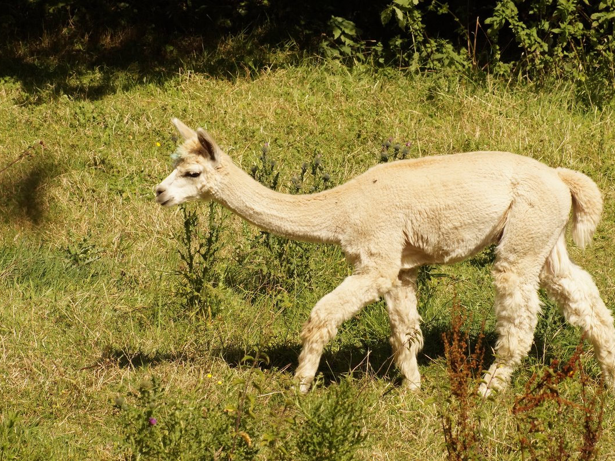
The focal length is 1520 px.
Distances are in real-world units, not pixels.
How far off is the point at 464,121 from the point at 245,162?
2.76 m

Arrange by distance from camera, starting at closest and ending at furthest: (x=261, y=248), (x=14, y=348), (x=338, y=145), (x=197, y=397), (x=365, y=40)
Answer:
(x=197, y=397), (x=14, y=348), (x=261, y=248), (x=338, y=145), (x=365, y=40)

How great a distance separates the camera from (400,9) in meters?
20.3

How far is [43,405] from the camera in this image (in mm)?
9731

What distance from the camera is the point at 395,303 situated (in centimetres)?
1076

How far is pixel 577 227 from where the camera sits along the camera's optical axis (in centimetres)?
1113

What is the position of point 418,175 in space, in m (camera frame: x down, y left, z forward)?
(-0.38, -0.77, 10.51)

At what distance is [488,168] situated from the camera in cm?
1047

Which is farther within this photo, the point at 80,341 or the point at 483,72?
the point at 483,72

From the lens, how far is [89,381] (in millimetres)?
10269

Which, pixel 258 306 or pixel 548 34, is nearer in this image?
pixel 258 306

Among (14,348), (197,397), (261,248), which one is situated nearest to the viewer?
(197,397)

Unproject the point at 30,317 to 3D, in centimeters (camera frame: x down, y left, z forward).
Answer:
(66, 212, 1166)

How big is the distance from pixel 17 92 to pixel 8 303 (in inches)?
337

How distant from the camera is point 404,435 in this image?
9.43 m

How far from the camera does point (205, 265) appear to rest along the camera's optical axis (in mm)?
13596

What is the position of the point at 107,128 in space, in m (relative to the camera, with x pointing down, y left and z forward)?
(-1.23, 2.40, 18.22)

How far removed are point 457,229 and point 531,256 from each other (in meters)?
0.56

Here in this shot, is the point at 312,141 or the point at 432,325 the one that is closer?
the point at 432,325

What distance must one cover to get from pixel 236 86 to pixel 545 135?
4.61 metres

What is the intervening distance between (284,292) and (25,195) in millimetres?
4218

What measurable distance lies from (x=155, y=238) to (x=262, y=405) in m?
5.34

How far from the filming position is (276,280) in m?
12.9
